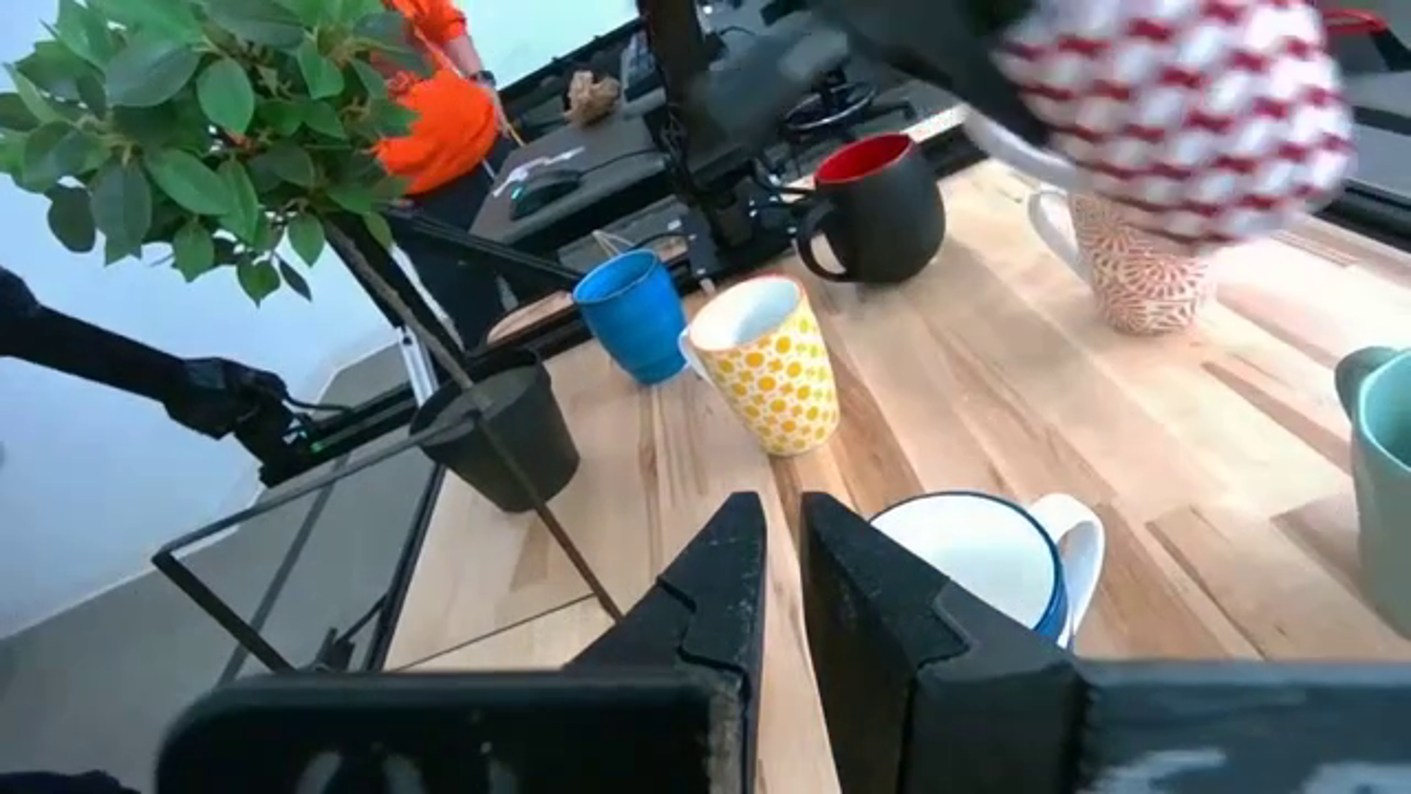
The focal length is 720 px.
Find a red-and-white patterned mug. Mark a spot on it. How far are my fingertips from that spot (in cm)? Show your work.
Where the fingertips would meet: at (789, 521), depth ≈ 10.9 cm
Red-and-white patterned mug: at (1154, 283), depth ≈ 43.4 cm
Ahead = object depth - fingertip depth = 43.4 - 10.9 = 32.5 cm
Right of the fingertips ≈ 25.3 cm
Down from the fingertips ≈ -8.9 cm
Straight-line distance = √(ahead² + right² + down²) = √(32.5² + 25.3² + (-8.9)²) = 42.1 cm
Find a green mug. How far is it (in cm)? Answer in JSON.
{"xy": [1374, 371], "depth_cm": 26.5}
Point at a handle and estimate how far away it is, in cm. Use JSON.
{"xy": [1065, 517], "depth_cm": 27.6}
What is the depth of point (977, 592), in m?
0.258
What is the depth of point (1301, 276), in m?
0.448
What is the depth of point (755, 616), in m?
0.069
